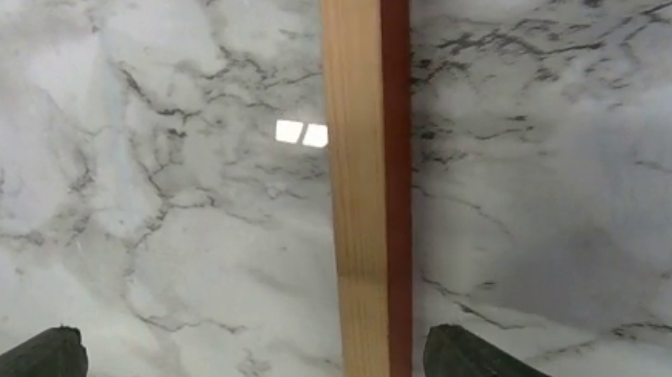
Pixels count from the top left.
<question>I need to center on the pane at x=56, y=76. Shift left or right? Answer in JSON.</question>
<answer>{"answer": "left"}</answer>
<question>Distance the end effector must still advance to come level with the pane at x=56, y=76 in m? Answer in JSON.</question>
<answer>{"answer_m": 0.101}</answer>
